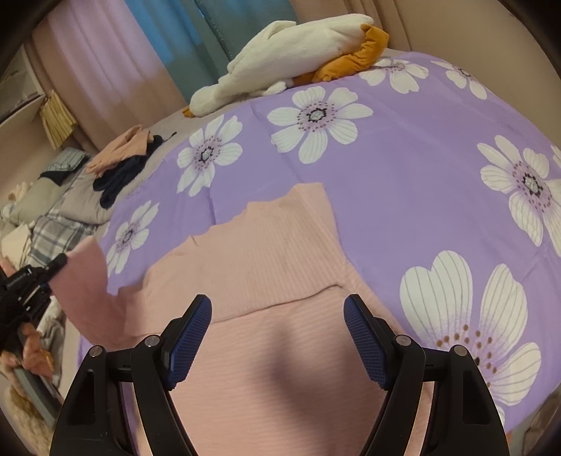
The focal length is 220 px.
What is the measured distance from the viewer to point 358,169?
0.304 meters

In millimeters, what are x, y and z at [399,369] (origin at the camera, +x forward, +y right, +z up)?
(57, 41, -45)

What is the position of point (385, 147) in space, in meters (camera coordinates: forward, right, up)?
(0.304, 0.175, 0.154)

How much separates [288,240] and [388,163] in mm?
195

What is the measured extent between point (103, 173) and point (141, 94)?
813mm

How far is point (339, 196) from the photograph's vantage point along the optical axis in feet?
0.961

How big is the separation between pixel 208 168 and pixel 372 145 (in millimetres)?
377

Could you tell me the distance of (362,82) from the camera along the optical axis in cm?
41.5

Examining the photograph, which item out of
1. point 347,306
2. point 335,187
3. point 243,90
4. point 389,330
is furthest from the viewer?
point 243,90

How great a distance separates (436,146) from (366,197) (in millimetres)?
177

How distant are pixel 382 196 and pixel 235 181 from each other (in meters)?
0.282

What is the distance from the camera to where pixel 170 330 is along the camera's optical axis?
0.261 ft

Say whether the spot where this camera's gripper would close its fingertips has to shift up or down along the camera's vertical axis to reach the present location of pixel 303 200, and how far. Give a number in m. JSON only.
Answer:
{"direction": "up", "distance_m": 0.091}

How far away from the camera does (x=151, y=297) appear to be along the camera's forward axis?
31.8 centimetres

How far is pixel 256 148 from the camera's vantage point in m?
0.441

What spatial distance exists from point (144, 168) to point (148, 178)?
56mm

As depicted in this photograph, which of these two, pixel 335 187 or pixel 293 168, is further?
pixel 293 168

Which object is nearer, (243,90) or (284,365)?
(284,365)

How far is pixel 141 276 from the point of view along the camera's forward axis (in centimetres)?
37.1

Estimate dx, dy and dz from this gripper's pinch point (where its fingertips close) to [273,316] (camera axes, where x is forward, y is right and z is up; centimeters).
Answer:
(9.3, -0.8, -4.5)

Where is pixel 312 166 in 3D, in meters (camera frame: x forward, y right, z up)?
(0.353, 0.056, 0.128)

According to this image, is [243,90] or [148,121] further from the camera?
[148,121]

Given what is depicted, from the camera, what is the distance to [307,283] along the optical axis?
0.228m

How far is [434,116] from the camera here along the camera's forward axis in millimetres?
306

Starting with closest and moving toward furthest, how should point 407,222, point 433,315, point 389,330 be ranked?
point 389,330
point 433,315
point 407,222

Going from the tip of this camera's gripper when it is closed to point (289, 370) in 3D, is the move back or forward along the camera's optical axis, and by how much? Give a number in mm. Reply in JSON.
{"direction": "forward", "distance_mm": 52}

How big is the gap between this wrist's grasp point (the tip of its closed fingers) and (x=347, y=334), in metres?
0.096
